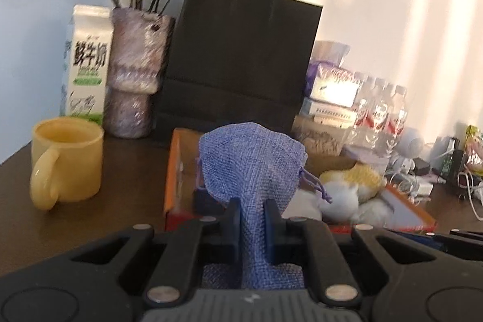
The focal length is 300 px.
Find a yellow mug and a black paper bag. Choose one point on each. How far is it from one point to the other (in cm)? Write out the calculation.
Yellow mug: at (65, 164), depth ≈ 29.4 cm
Black paper bag: at (239, 62), depth ≈ 54.5 cm
Difference in the image plane ≈ 24.6 cm
Depth difference = 54.5 - 29.4 = 25.1 cm
Total distance = √(difference in the image plane² + depth difference²) = √(24.6² + 25.1²) = 35.1 cm
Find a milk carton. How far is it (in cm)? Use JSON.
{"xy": [86, 62], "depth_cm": 44.7}
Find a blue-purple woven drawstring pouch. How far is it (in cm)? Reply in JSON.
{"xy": [252, 161], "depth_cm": 16.6}
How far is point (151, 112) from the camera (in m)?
0.574
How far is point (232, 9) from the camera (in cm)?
52.0
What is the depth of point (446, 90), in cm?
75.7
